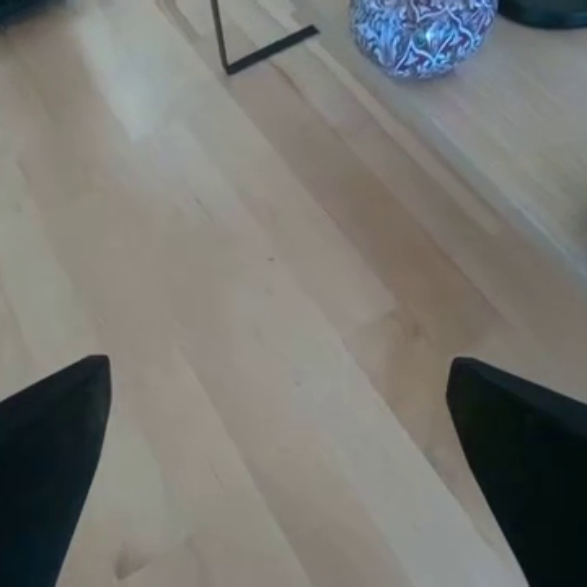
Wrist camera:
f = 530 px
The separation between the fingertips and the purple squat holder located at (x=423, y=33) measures 17 centimeters.
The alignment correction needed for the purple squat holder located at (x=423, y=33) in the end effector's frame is 7 centimeters right and 8 centimeters up.
